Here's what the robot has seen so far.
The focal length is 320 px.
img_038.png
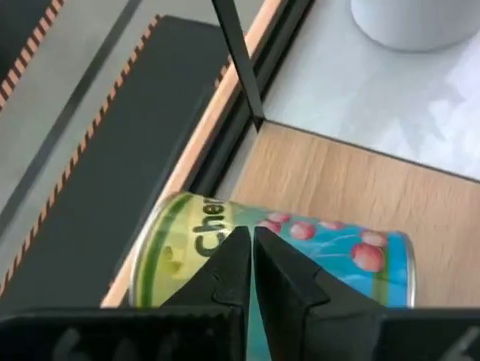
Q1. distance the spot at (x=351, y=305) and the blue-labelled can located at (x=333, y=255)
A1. 0.050 meters

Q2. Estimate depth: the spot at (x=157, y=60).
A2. 1.323 meters

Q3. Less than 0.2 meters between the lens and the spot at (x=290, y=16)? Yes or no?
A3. no

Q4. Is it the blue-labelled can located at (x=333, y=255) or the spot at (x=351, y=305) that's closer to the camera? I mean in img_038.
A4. the spot at (x=351, y=305)

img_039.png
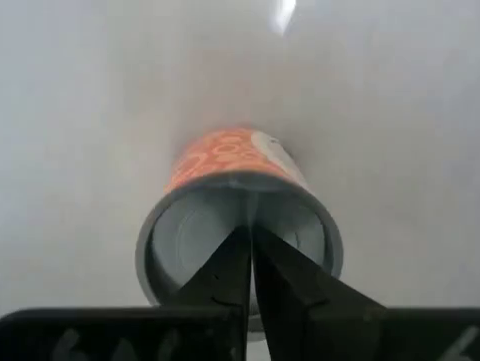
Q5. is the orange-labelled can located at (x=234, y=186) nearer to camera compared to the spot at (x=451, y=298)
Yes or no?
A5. yes

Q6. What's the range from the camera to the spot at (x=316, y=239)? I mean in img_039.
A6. 0.114 meters

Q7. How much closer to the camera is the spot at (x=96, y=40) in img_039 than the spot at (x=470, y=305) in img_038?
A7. 0.024 meters

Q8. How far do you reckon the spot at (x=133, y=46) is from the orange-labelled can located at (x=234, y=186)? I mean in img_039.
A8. 0.074 meters

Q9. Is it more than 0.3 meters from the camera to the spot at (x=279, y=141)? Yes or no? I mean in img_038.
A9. no

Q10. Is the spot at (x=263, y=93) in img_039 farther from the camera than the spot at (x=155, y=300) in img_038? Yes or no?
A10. yes

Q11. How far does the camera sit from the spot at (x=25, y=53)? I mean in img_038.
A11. 1.533 meters

